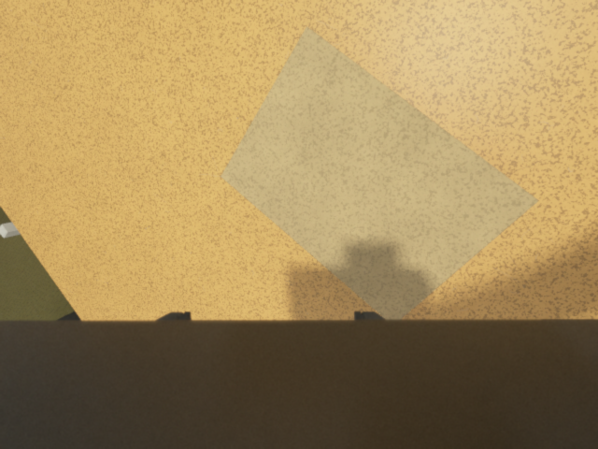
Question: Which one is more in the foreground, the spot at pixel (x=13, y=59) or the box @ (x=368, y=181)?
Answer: the box @ (x=368, y=181)

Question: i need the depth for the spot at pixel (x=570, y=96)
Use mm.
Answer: approximately 241 mm

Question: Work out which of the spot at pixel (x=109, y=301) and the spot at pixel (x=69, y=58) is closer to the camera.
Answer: the spot at pixel (x=69, y=58)

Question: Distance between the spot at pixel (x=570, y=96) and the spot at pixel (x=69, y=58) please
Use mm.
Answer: approximately 577 mm

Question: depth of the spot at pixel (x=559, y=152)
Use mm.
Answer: approximately 252 mm

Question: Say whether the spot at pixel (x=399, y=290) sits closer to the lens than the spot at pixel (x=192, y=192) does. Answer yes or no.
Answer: yes

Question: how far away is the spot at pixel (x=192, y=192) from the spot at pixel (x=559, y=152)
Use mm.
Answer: approximately 388 mm

